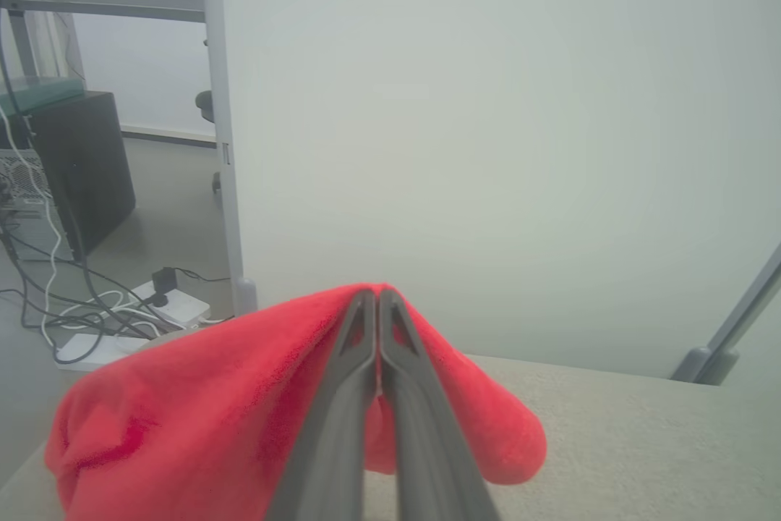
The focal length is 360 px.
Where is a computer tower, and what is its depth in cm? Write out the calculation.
Location: (72, 153)
Edges: (37, 107), (75, 260)
Size in pixels = √((75 − 37)² + (260 − 107)²) = 158 px
Physical size ≈ 46.1 cm
Depth = focal length × physical size ÷ size in pixels = 360 × 46.1 ÷ 158 = 105.0 cm
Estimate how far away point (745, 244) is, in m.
0.60
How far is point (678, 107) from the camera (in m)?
0.51
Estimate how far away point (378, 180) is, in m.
0.61
